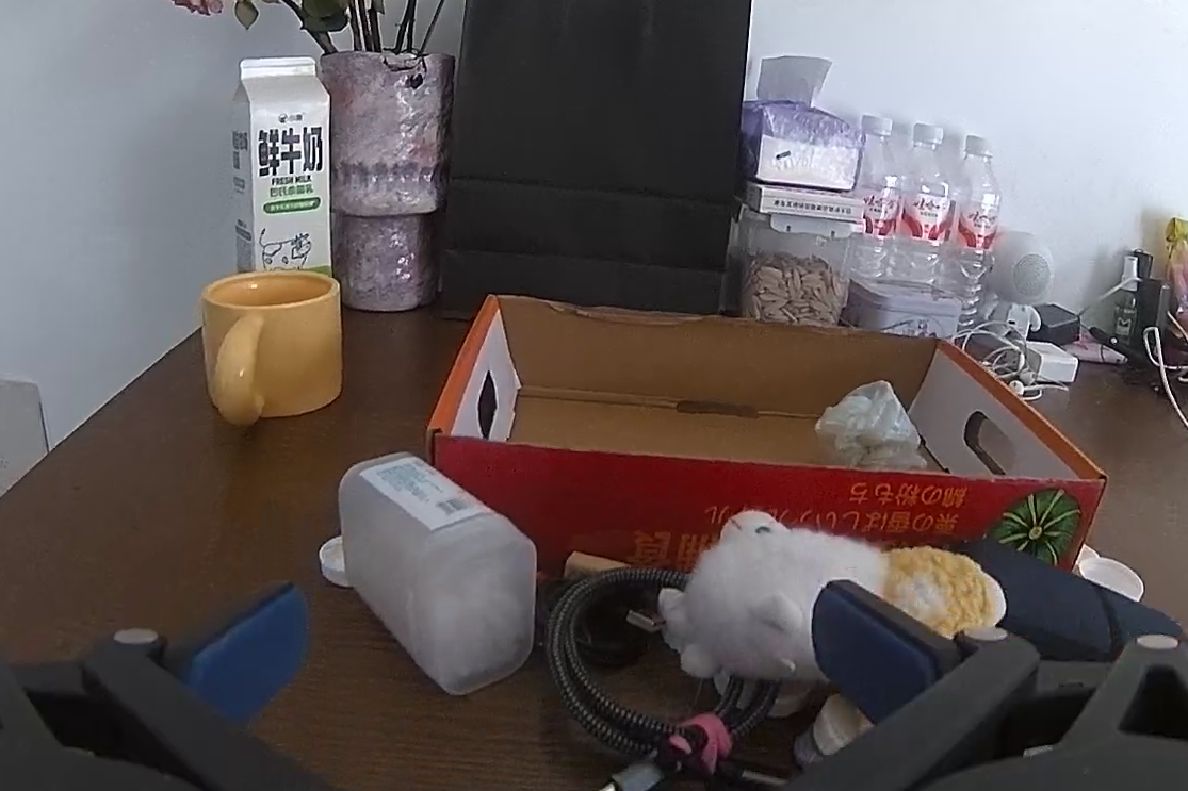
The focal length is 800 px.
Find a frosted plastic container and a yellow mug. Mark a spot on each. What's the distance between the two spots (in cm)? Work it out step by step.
Frosted plastic container: pixel (439, 563), depth ≈ 26.7 cm
Yellow mug: pixel (267, 328), depth ≈ 47.2 cm
Gap in the image plane ≈ 17.2 cm
Depth gap = 47.2 - 26.7 = 20.5 cm
Straight-line distance = sqrt(gap in the image plane^2 + depth gap^2) = sqrt(17.2^2 + 20.5^2) = 26.8 cm
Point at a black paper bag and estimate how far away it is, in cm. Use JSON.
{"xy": [594, 150], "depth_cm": 68.2}
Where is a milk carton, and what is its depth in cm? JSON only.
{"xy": [279, 101], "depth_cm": 60.6}
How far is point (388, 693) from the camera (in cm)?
28.2
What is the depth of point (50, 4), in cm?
70.7
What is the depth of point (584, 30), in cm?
65.0
